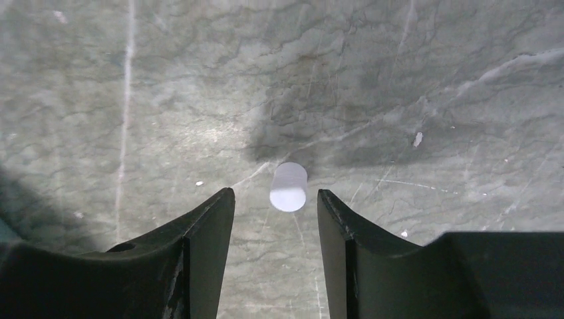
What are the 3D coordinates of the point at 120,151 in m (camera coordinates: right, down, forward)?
(-0.100, -0.004, 0.173)

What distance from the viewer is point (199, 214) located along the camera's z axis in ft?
0.34

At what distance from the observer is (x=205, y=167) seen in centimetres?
17.4

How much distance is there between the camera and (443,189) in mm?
168

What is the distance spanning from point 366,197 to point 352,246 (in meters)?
0.11

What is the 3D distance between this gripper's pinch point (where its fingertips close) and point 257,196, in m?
0.04

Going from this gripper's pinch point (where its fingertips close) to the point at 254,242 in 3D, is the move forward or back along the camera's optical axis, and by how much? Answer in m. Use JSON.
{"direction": "forward", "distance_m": 0.052}

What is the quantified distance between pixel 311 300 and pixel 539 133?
0.606ft

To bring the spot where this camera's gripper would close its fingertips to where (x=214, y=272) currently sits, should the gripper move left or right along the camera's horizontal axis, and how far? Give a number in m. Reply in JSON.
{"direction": "left", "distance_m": 0.022}

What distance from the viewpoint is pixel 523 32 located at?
125 millimetres

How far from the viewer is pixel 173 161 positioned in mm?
173

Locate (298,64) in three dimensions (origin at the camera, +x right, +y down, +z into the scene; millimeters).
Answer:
(6, -46, 140)

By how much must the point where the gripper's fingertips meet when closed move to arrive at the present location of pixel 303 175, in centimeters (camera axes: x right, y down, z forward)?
(1.5, -0.9, 1.5)

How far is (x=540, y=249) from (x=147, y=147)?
0.583 ft

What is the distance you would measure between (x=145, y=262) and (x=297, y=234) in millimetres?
145

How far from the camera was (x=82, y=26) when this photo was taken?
0.456 ft

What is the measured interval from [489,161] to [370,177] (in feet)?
0.21

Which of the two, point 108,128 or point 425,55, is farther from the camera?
point 108,128

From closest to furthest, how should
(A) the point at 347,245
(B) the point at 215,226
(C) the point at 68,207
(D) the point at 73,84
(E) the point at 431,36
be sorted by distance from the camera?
(A) the point at 347,245, (B) the point at 215,226, (E) the point at 431,36, (D) the point at 73,84, (C) the point at 68,207

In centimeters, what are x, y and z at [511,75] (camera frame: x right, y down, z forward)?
(10.6, -3.9, 13.5)

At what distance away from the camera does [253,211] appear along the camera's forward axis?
7.37 inches

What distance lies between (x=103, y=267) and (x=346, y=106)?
0.13 meters

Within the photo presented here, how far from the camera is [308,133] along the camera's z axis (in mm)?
157

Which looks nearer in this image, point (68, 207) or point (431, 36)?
point (431, 36)

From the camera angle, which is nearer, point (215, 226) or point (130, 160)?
point (215, 226)

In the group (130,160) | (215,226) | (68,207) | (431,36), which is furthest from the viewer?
(68,207)

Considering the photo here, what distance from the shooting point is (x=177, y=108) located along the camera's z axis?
15.6 centimetres
